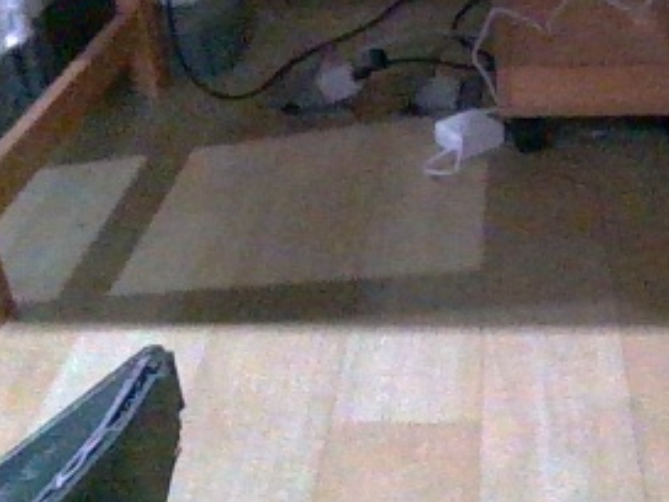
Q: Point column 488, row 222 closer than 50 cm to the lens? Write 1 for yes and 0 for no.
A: 0
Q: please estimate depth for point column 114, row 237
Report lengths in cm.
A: approx. 112.2 cm
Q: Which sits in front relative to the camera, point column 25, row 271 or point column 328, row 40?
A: point column 25, row 271
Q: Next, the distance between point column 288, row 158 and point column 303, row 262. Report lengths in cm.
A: approx. 21.0 cm
